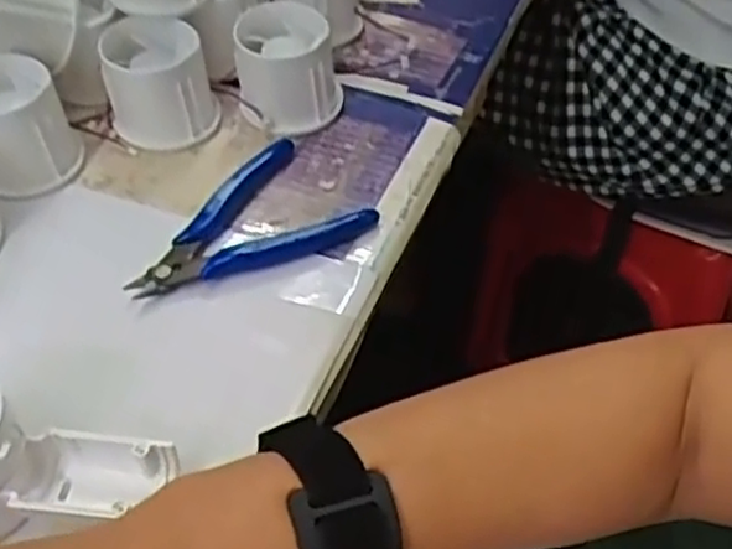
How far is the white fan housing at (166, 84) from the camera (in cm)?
46.2
